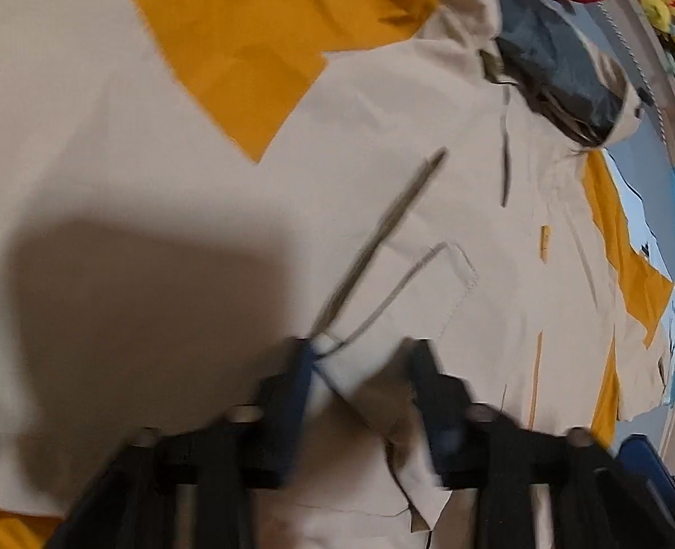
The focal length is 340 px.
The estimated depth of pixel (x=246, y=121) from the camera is 11.4 centimetres.
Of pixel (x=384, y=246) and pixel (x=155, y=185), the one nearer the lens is pixel (x=155, y=185).
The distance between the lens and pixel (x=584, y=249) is 25.6 centimetres.
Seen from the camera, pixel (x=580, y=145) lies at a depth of 22.8 centimetres.
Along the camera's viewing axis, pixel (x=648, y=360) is 37.7 centimetres out.
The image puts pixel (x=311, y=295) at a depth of 13.3 centimetres.
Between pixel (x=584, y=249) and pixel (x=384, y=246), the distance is 23.8 centimetres.
